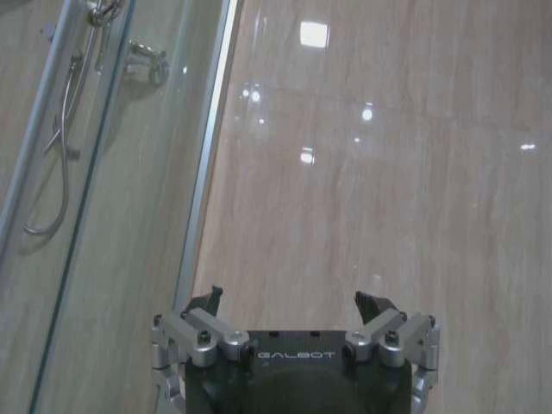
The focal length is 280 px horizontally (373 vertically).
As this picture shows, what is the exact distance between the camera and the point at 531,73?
78.7 centimetres

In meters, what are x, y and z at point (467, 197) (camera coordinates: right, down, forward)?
(0.496, -0.028, 0.725)

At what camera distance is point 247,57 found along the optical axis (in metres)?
0.893

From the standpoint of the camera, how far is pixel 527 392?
0.623 m

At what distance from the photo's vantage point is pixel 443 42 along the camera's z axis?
834 millimetres

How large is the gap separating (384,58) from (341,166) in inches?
11.85

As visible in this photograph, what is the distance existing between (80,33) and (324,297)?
60.5 cm

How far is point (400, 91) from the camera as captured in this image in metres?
0.813

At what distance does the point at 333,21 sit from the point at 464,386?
831 mm

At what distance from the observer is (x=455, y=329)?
65.9 cm

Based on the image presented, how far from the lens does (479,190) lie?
28.64 inches

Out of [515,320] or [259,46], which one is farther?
[259,46]

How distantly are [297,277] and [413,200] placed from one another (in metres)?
0.343

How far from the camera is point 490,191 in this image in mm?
725

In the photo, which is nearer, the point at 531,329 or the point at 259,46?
the point at 531,329

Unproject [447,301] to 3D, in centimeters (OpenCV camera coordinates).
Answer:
(41.0, 16.2, 67.4)

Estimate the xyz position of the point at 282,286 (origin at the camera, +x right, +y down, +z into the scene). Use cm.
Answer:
(1.1, 14.3, 71.7)

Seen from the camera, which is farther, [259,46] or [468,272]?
[259,46]

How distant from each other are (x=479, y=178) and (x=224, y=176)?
691 millimetres

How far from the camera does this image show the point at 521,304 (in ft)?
2.170

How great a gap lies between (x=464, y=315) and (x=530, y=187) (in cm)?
31.8
